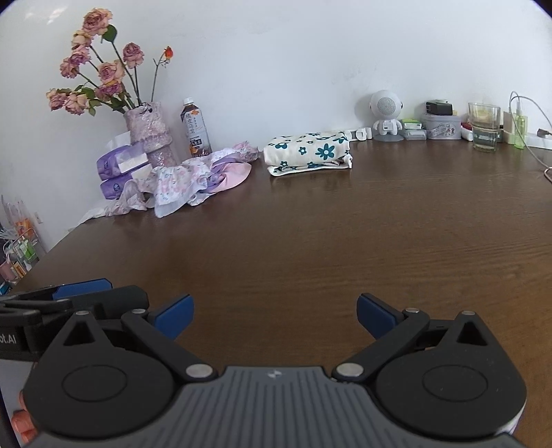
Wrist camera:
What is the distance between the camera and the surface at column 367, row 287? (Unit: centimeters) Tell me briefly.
The surface at column 367, row 287 sits about 19.9 centimeters away.
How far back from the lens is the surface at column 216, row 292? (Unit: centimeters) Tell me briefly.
That's 23.5 centimeters.
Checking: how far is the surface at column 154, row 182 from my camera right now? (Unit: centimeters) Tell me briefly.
50.3 centimeters from the camera.
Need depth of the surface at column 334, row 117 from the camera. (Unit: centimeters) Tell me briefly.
Roughly 65.1 centimeters.
